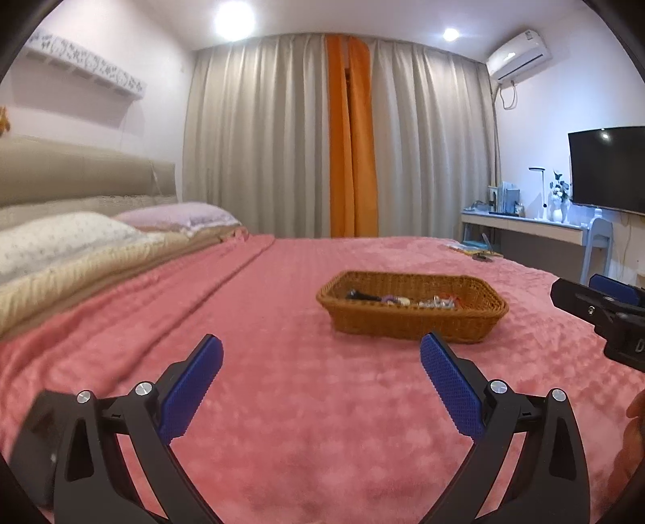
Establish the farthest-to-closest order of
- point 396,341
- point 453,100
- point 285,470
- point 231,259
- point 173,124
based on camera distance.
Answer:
1. point 453,100
2. point 173,124
3. point 231,259
4. point 396,341
5. point 285,470

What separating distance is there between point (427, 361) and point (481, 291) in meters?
0.367

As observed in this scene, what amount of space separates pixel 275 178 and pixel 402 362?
78.81 inches

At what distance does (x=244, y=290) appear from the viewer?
573 millimetres

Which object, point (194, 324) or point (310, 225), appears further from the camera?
point (310, 225)

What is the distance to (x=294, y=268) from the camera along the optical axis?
0.777m

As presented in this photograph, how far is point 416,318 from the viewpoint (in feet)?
1.023

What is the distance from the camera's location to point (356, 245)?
122.5 centimetres

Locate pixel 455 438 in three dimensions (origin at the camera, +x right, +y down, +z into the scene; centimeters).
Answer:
(11.7, 15.0, 15.6)

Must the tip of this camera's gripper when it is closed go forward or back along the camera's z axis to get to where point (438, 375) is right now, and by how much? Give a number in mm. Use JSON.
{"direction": "back", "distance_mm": 42}

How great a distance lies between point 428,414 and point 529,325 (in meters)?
0.298

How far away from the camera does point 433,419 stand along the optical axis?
18.5 centimetres

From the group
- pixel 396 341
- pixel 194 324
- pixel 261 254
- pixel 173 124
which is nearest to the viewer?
pixel 396 341

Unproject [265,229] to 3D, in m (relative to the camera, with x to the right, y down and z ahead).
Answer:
(-0.493, -0.323, 2.112)

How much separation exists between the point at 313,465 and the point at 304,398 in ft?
0.279

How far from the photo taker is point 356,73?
1.797 meters

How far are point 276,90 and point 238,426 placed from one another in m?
2.438

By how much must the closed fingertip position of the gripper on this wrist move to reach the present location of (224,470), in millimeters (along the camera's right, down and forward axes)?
(-76, 124, 3)

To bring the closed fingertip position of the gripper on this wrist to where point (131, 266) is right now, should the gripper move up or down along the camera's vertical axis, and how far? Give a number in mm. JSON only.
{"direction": "up", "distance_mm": 36}

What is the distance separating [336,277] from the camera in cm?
45.5

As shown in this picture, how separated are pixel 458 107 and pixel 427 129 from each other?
535 mm

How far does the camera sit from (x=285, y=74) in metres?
1.791

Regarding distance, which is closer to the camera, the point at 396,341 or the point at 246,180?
the point at 396,341

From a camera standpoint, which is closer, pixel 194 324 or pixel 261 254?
pixel 194 324

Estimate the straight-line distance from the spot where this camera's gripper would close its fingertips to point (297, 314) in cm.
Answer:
31.8

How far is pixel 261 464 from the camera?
0.145 meters

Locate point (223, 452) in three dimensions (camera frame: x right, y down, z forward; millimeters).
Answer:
(-82, 155, 152)
